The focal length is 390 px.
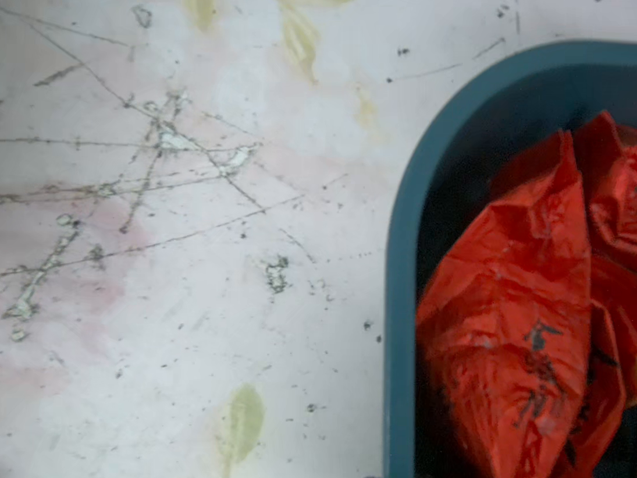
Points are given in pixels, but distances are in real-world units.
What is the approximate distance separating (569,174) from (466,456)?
0.227 ft

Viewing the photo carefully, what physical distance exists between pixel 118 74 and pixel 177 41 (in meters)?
0.03

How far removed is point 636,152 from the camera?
0.09 meters

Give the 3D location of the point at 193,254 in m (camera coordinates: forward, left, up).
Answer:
(0.159, 0.045, -0.006)

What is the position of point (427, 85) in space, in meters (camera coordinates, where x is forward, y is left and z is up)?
(0.164, -0.047, 0.060)

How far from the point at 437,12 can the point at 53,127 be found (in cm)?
15.9

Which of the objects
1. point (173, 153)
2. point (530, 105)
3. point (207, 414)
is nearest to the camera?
point (530, 105)

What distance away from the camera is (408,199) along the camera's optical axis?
0.08 metres

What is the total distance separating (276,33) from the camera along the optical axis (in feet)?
0.57

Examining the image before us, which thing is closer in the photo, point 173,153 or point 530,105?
point 530,105

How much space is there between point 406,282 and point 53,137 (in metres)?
0.16

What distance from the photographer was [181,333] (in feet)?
0.50

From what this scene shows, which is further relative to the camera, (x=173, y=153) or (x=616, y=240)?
(x=173, y=153)

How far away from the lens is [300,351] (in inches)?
5.80

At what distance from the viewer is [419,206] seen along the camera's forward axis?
0.08m

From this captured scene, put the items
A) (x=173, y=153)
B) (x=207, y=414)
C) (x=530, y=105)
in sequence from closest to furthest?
1. (x=530, y=105)
2. (x=207, y=414)
3. (x=173, y=153)

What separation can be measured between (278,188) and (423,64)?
0.255 feet

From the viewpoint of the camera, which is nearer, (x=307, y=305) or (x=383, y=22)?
(x=307, y=305)

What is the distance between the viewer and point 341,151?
162 millimetres

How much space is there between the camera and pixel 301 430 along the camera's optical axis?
0.14 metres

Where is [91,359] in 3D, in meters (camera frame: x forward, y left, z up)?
(0.154, 0.079, -0.041)

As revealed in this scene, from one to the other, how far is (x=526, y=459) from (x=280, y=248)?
0.11 meters

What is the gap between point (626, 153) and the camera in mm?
90
